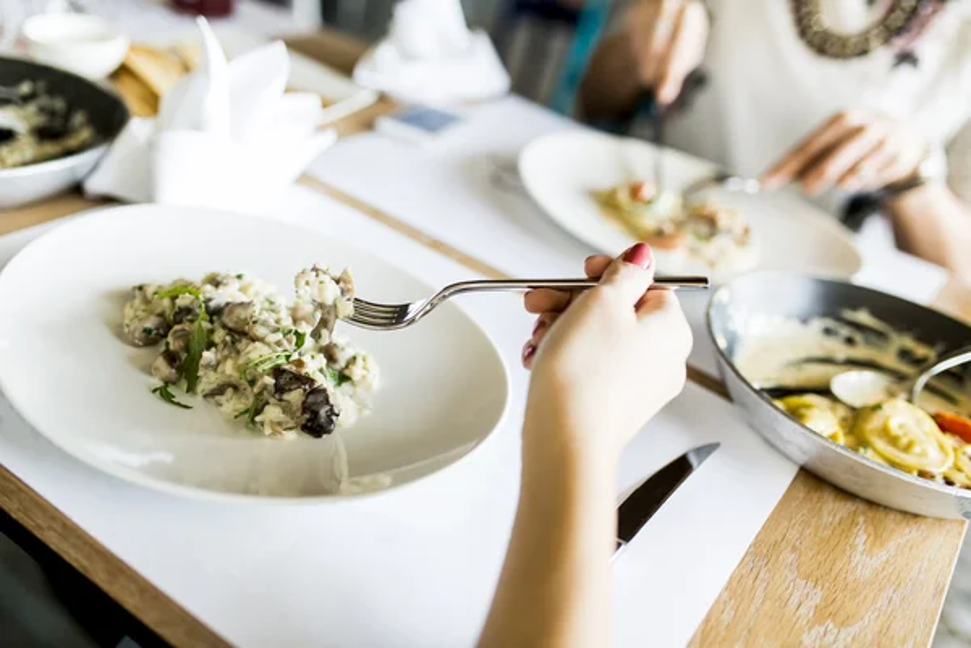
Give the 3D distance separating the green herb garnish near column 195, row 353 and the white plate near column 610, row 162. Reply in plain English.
The Euclidean distance from the green herb garnish near column 195, row 353 to the white plate near column 610, row 162 measures 20.0 in.
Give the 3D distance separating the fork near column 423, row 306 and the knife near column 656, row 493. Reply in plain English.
The Euclidean distance from the fork near column 423, row 306 to the knife near column 656, row 493 measures 6.5 in.
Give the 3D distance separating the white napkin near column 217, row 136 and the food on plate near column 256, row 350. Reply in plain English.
The Euclidean distance from the white napkin near column 217, row 136 to the food on plate near column 256, row 350 measures 8.1 in.
